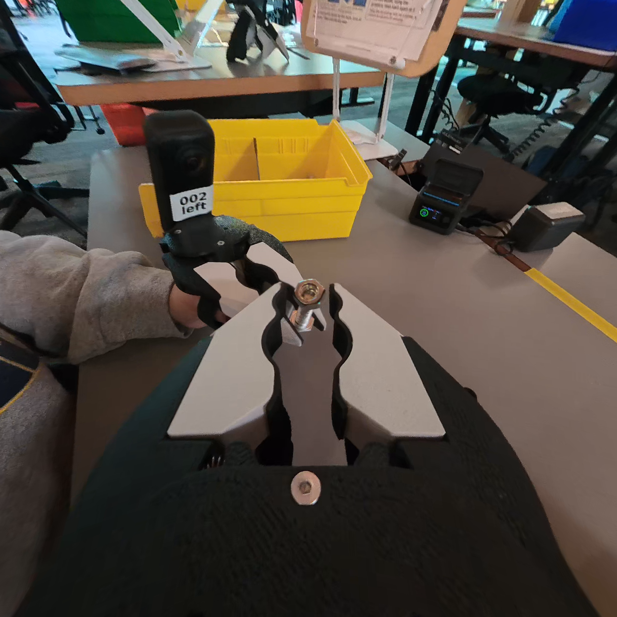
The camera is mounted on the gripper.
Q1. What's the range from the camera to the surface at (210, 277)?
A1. About 194 mm.

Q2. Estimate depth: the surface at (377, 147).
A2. About 626 mm.

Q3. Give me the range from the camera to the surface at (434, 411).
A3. About 69 mm.

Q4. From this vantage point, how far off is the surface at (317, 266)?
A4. About 376 mm.

